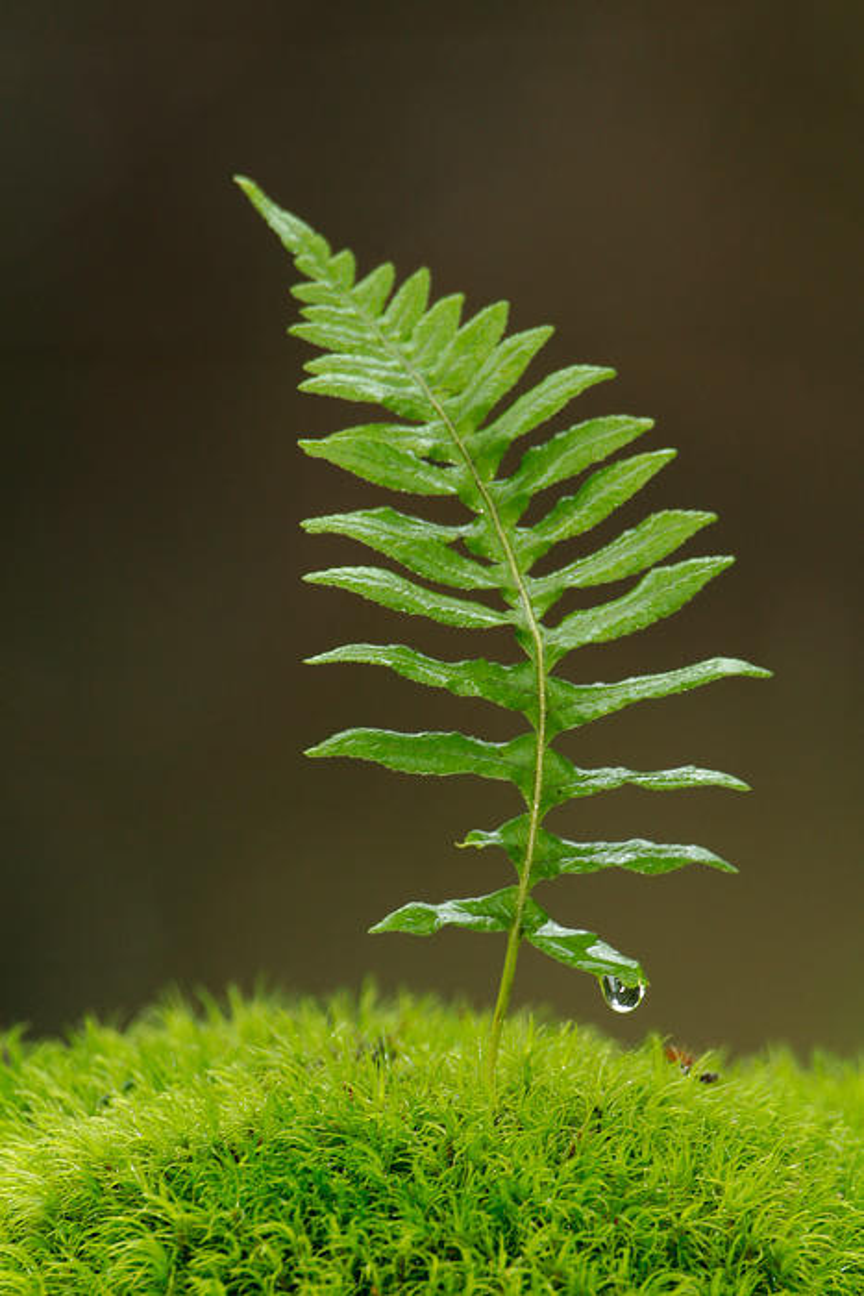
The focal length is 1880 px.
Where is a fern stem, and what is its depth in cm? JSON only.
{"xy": [539, 697], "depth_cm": 18.0}
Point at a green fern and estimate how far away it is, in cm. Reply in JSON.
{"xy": [498, 556], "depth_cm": 18.1}
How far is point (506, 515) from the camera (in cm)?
18.2
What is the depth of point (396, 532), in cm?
17.8
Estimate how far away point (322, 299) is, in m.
0.18
